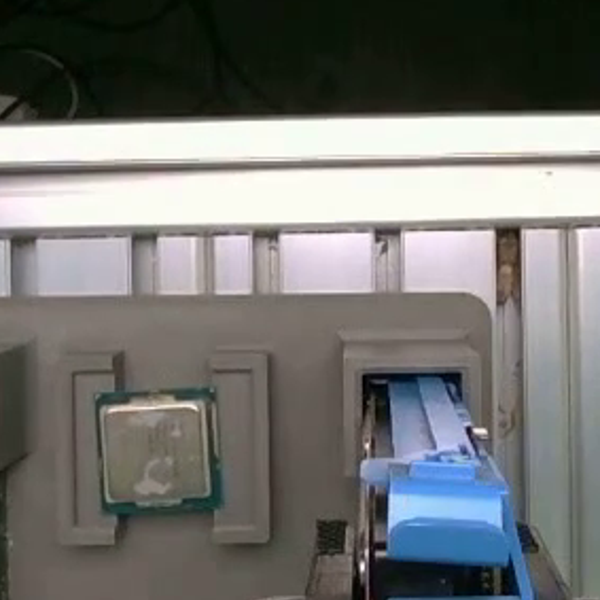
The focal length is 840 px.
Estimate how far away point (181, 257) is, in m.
0.275
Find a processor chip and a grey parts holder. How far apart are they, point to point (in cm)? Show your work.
Processor chip: pixel (157, 435), depth ≈ 25.4 cm
Grey parts holder: pixel (285, 361), depth ≈ 26.5 cm
Difference in the image plane ≈ 4.3 cm
Depth difference = 26.5 - 25.4 = 1.1 cm
Total distance = √(difference in the image plane² + depth difference²) = √(4.3² + 1.1²) = 4.4 cm
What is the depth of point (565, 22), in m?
1.122
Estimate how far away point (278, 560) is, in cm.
26.6
